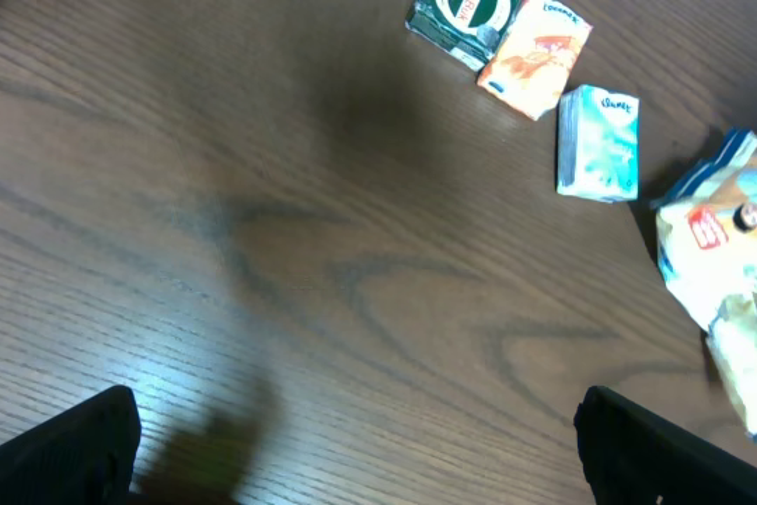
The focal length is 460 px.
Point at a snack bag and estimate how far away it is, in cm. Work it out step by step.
Location: (526, 72)
Edge pixels: (504, 36), (568, 74)
Size in the image = sqrt((568 - 504)**2 + (74 - 36)**2) = 74 px
Physical size ~ 5.2 cm
Depth = focal length * physical size / size in the image = 460 * 5.2 / 74 = 32.3 cm
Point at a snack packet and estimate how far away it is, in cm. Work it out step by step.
Location: (729, 212)
Edge pixels: (727, 138), (727, 390)
Size in the image = 390 - 138 = 252 px
Physical size ~ 19.4 cm
Depth = focal length * physical size / size in the image = 460 * 19.4 / 252 = 35.4 cm
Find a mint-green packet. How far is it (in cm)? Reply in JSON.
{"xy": [464, 25], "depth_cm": 29.0}
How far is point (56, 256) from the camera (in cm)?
24.5
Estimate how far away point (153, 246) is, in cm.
25.8
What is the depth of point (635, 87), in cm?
35.5
